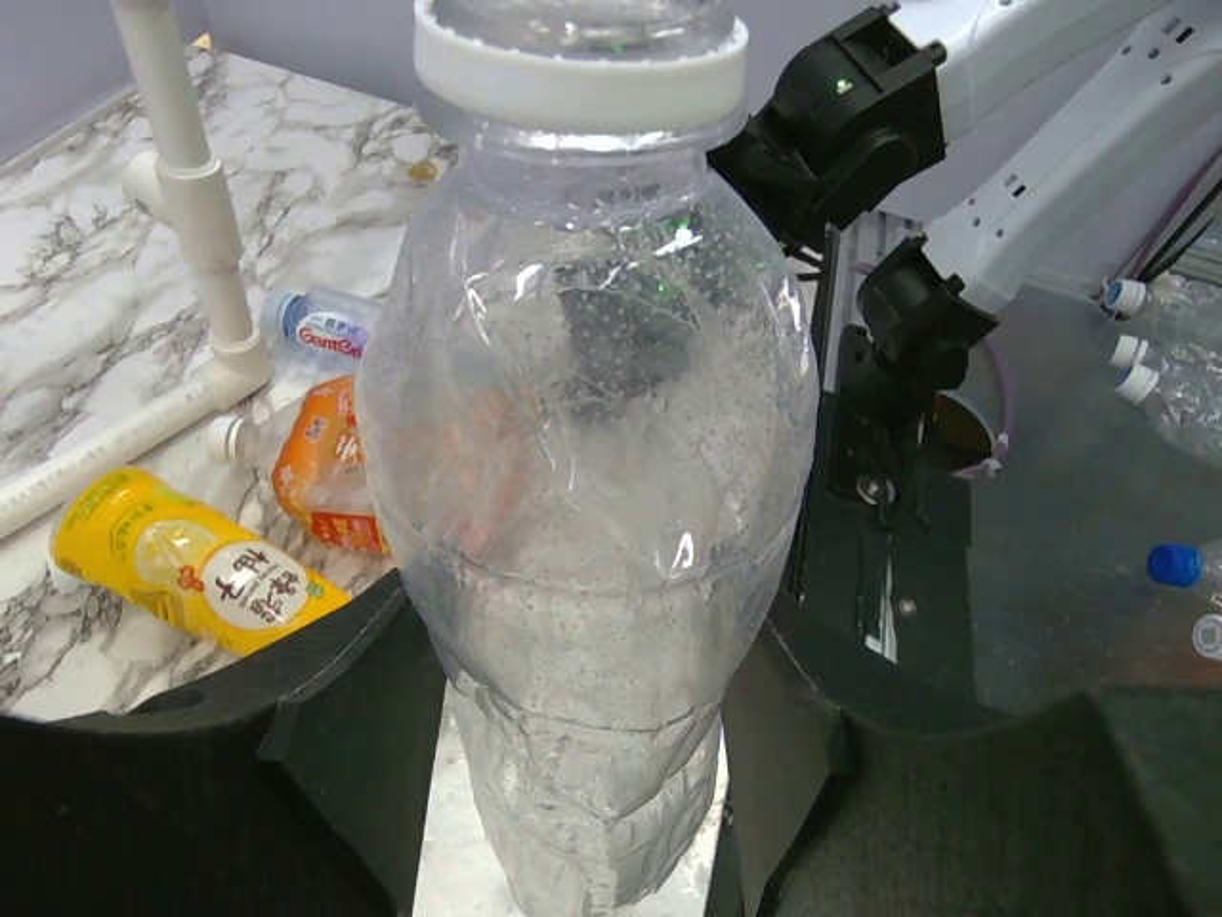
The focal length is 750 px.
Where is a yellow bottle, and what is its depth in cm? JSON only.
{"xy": [138, 539], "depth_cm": 38.5}
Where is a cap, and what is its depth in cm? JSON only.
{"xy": [1173, 564], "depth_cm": 54.3}
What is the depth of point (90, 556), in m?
0.388
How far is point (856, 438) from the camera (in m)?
0.598
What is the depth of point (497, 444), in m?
0.079
